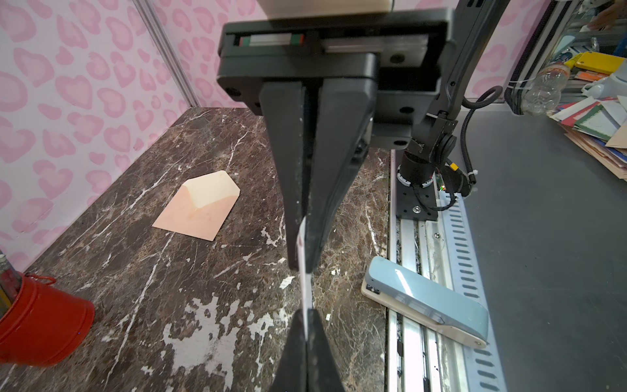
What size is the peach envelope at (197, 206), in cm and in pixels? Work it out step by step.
True size ≈ 16.7 cm
Endpoints: (182, 233), (218, 171)
Apparent size = sqrt((218 - 182)^2 + (233 - 171)^2) = 72 px
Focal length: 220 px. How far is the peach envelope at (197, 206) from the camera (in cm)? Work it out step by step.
Depth = focal length * true size / apparent size = 220 * 16.7 / 72 = 51.0 cm
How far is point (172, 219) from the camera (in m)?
0.482
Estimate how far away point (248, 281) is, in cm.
37.4
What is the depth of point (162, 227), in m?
0.471
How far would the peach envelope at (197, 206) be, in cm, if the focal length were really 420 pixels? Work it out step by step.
Depth = focal length * true size / apparent size = 420 * 16.7 / 72 = 97.4 cm
